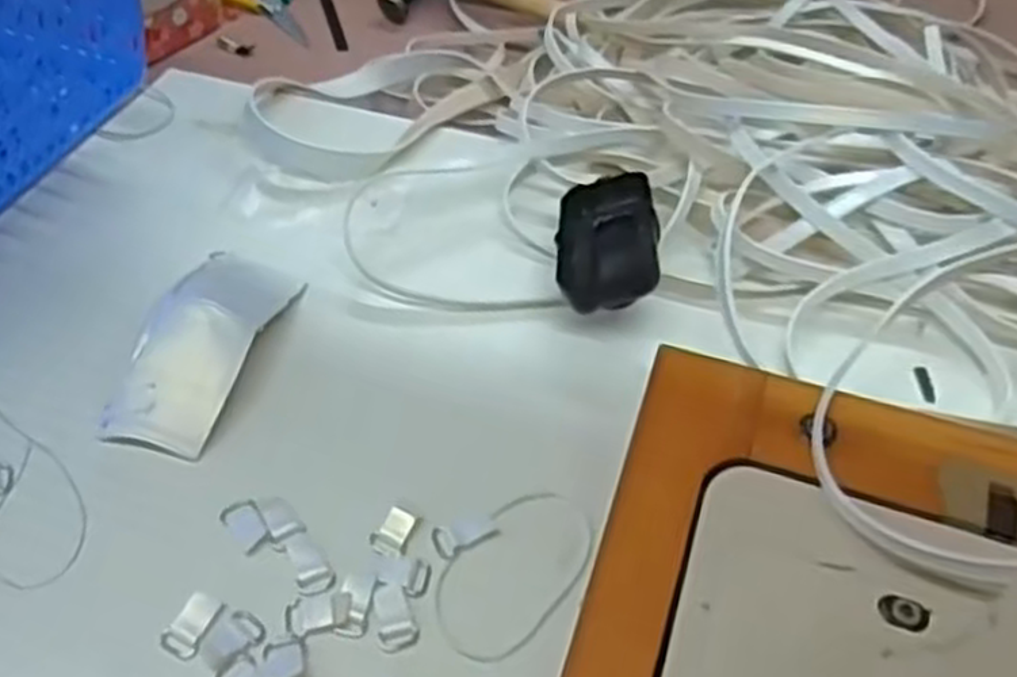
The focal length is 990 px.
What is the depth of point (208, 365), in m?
0.492
